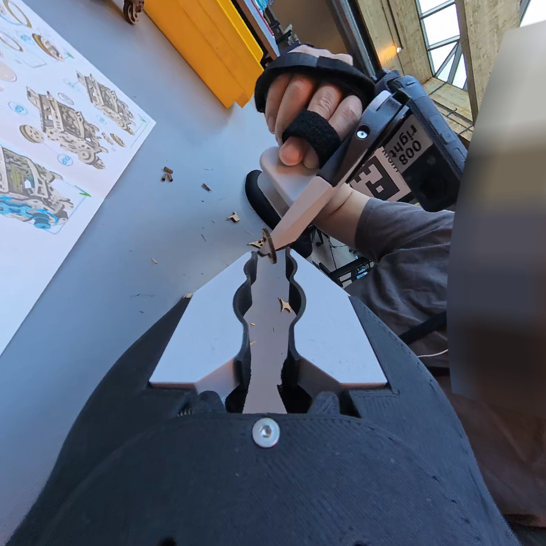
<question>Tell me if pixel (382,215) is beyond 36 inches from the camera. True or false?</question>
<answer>false</answer>
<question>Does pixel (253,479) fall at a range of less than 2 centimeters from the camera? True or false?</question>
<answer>false</answer>
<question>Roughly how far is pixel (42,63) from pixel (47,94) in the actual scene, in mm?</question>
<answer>38</answer>
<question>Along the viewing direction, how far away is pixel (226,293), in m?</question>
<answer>0.097</answer>
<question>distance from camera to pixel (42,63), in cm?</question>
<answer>18.0</answer>
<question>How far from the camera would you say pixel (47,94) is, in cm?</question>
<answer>16.9</answer>
